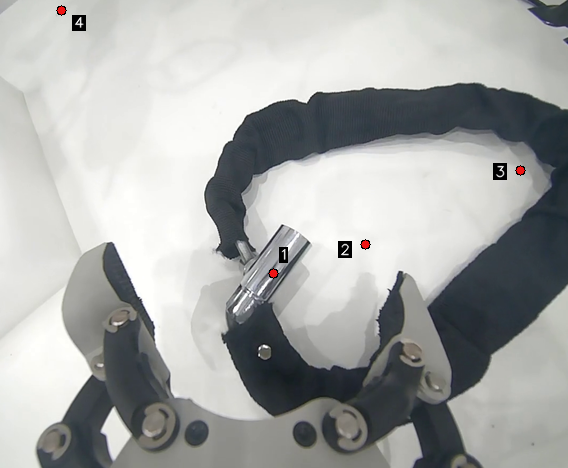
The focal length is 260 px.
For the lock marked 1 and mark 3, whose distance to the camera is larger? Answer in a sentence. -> Checking the lock marked 1 against mark 3, the farther from the camera turns out to be mark 3.
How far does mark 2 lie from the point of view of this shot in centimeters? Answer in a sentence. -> Mark 2 appears at a camera distance of 15.3 centimeters.
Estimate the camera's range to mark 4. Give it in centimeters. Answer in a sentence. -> Mark 4 has a depth from the camera of 28.7 centimeters.
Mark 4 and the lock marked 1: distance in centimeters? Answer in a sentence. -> The vector from mark 4 to the lock marked 1 has a length of 45.1 centimeters.
